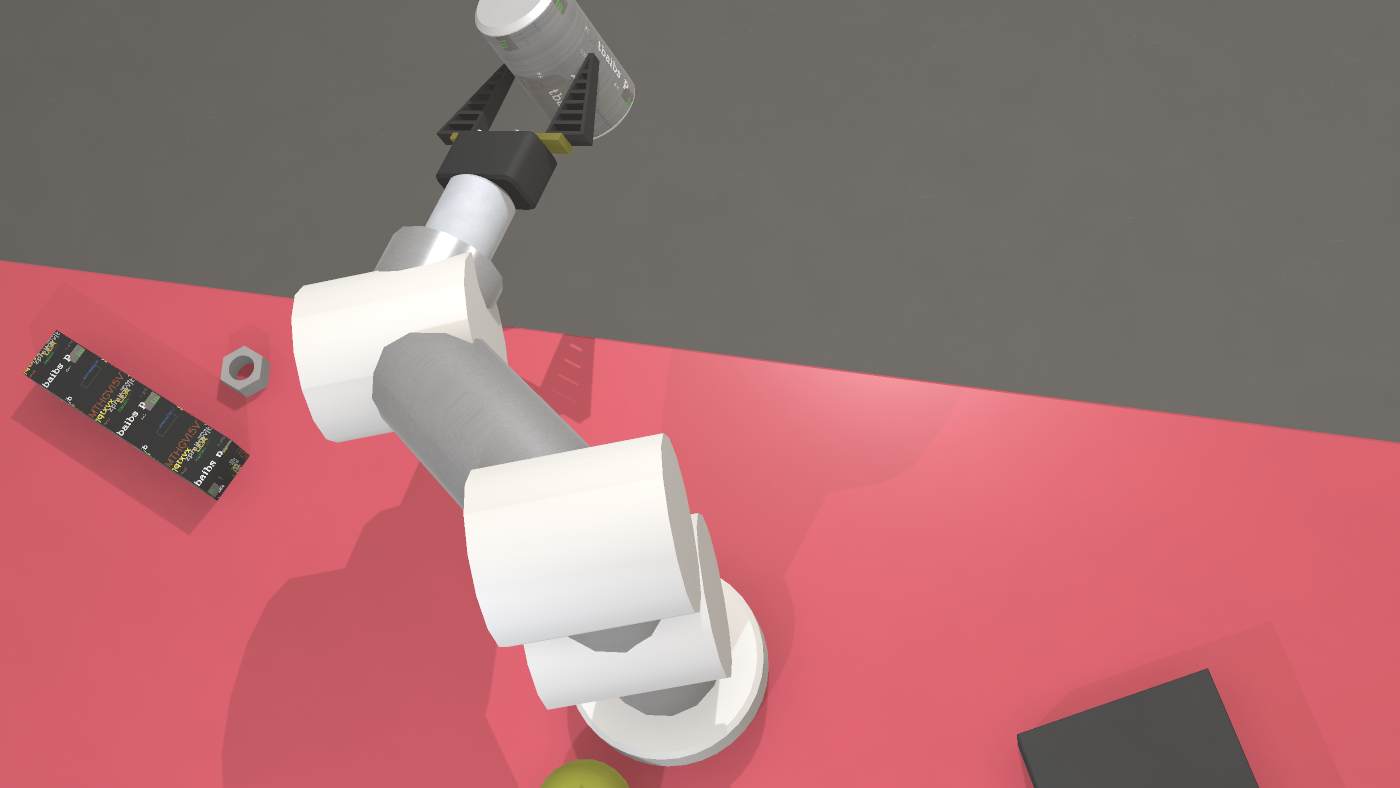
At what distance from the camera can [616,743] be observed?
1.310m

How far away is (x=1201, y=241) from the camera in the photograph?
7.243 ft

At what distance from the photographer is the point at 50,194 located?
2488mm

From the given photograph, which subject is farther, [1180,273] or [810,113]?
[810,113]

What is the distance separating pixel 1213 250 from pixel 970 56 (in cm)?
38.6

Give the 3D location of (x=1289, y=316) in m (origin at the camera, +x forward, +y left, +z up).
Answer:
(2.159, -0.666, 0.088)

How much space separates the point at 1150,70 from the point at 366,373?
1375mm

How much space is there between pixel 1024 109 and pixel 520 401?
1306 millimetres

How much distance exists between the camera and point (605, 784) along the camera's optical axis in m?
1.280

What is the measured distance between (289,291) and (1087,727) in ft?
4.603

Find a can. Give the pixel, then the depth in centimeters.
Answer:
(555, 54), 132.0 centimeters

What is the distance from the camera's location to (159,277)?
241.7 cm

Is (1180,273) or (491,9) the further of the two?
(1180,273)

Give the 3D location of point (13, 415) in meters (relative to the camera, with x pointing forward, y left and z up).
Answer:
(1.516, 0.545, -0.017)

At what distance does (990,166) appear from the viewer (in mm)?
2284

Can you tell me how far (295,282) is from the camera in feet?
7.817

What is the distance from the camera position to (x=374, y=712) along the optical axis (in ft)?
4.533
